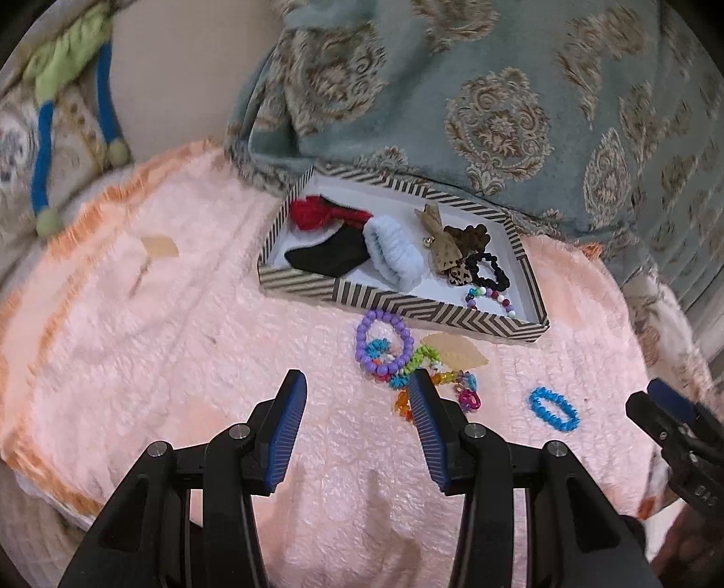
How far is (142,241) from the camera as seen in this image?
29.4 centimetres

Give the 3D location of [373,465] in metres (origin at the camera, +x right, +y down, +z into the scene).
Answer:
(0.009, 0.130, 0.188)

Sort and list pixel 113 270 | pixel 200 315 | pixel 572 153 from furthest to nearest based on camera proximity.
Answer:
pixel 572 153
pixel 113 270
pixel 200 315

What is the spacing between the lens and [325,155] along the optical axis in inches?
17.04

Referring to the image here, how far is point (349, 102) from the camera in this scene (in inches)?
15.60

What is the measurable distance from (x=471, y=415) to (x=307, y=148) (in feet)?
1.462

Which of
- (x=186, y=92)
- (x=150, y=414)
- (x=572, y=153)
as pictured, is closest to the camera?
(x=150, y=414)

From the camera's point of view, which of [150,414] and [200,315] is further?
[200,315]

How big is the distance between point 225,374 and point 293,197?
0.781 feet

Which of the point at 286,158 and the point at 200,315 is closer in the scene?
the point at 200,315

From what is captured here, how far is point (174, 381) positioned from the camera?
0.191 meters

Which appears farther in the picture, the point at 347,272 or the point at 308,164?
the point at 308,164

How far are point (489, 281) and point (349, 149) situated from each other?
0.303 m

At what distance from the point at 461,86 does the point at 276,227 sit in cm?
39.1

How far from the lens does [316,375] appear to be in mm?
232

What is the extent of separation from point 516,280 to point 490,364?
0.157 metres

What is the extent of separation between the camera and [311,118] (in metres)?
0.395

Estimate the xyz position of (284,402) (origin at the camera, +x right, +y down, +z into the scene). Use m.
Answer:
(-0.026, 0.037, 0.089)

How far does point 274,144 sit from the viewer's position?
41.9 centimetres

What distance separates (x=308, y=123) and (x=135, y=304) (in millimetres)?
362

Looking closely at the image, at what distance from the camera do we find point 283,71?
34.2 cm

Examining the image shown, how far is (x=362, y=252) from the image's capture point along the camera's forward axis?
12.52 inches

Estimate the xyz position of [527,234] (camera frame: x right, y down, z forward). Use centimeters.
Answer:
(28.9, -10.6, 43.2)
